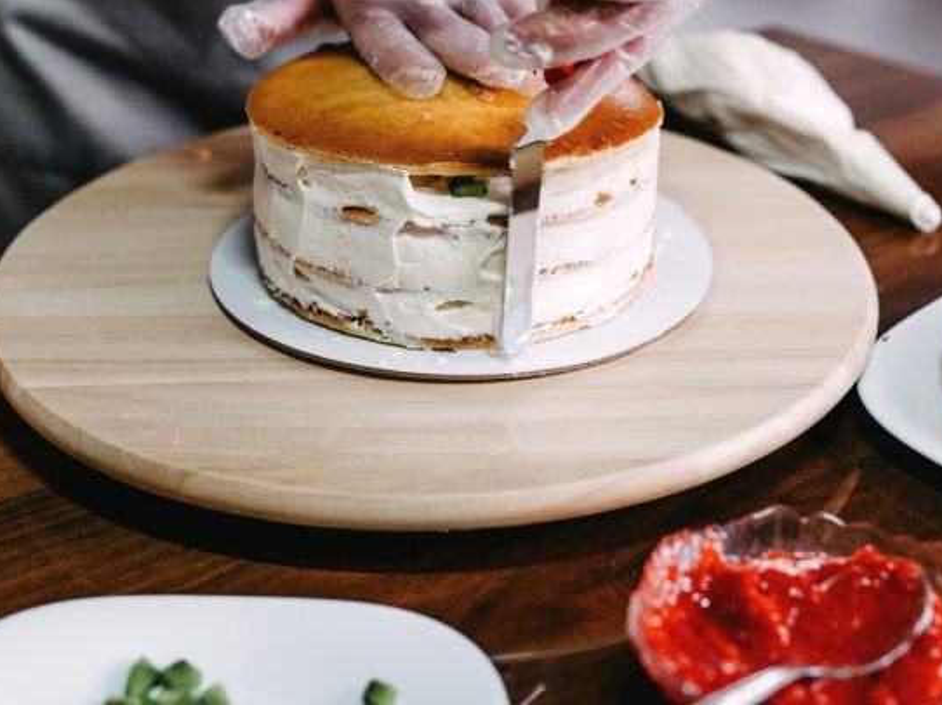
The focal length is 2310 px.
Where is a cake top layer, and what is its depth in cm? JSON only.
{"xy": [424, 125], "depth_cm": 101.8}
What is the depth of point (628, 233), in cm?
104.5
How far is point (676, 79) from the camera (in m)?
1.286
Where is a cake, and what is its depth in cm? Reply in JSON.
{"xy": [442, 204], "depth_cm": 99.5}
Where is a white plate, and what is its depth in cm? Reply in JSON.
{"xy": [477, 365], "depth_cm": 100.1}
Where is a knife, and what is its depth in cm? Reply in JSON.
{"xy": [534, 150], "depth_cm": 98.2}
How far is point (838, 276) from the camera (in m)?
1.082
